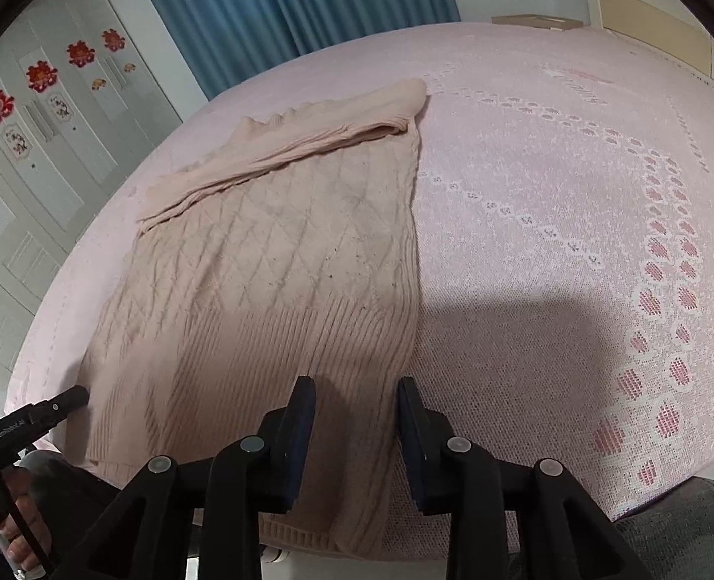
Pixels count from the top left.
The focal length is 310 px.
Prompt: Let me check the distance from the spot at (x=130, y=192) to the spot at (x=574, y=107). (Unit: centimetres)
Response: I'd say 92.0 cm.

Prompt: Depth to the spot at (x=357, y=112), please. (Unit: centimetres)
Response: 29.4 cm.

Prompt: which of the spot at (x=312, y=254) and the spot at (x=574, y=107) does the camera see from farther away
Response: The spot at (x=574, y=107) is the more distant one.

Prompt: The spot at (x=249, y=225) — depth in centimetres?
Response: Looks like 24.0 cm.

